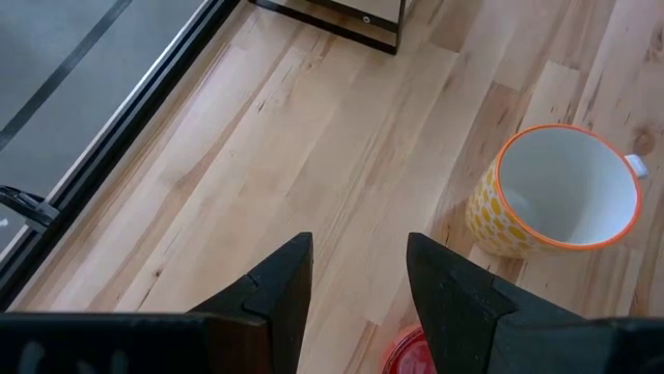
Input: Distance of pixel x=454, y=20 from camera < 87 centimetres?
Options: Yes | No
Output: Yes
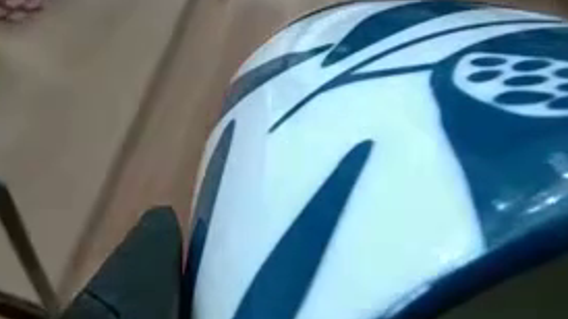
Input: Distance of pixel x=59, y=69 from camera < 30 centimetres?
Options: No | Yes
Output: No
